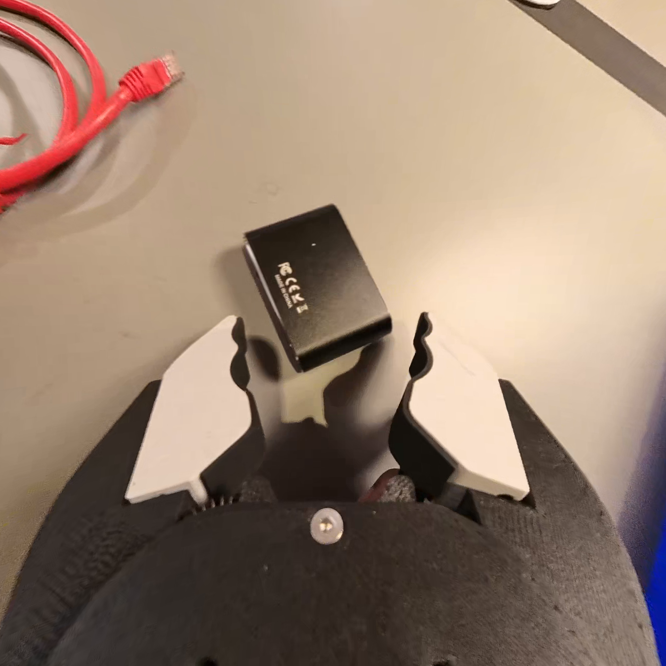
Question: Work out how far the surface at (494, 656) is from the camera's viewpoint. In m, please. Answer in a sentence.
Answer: From the viewpoint of this photo, the surface at (494, 656) is 0.037 m away.

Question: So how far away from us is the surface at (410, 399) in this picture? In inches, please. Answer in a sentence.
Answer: The range from the camera to the surface at (410, 399) is 3.1 in.

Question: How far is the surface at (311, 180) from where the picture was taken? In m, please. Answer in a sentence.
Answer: Seen from the camera, the surface at (311, 180) lies at a depth of 0.169 m.

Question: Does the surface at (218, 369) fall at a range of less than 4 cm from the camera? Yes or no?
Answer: no

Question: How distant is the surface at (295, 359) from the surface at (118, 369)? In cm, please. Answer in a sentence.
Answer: The straight-line distance between the surface at (118, 369) and the surface at (295, 359) is 9.0 cm.

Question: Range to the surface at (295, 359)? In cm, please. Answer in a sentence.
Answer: The distance from the camera to the surface at (295, 359) is 12.4 cm.

